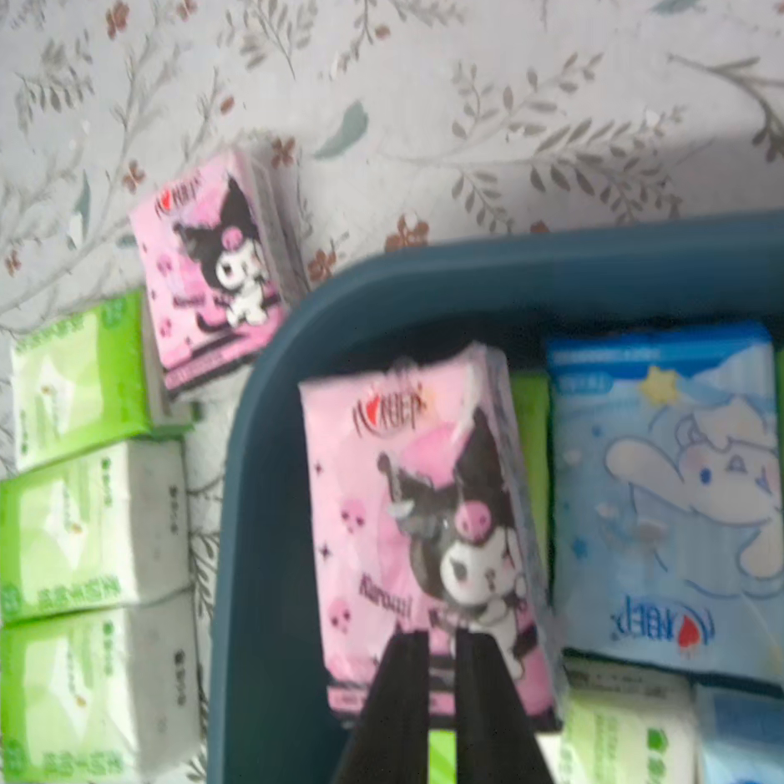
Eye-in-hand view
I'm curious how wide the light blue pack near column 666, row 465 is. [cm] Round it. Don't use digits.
Five centimetres.

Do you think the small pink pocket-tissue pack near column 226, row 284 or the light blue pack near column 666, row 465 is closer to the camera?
The light blue pack.

